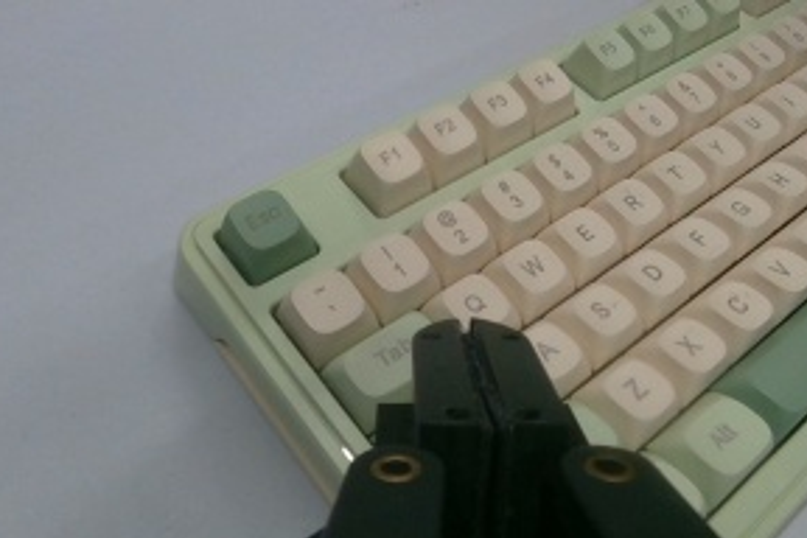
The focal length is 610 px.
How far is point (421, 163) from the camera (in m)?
0.158
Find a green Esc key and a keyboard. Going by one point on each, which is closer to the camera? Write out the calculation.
Green Esc key: pixel (267, 242), depth: about 14.2 cm
Keyboard: pixel (696, 200), depth: about 16.8 cm
Depths: 14.2 < 16.8
Closer to the camera: green Esc key
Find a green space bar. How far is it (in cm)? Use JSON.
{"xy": [783, 379], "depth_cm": 13.6}
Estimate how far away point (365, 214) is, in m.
0.159
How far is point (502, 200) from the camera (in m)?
0.155
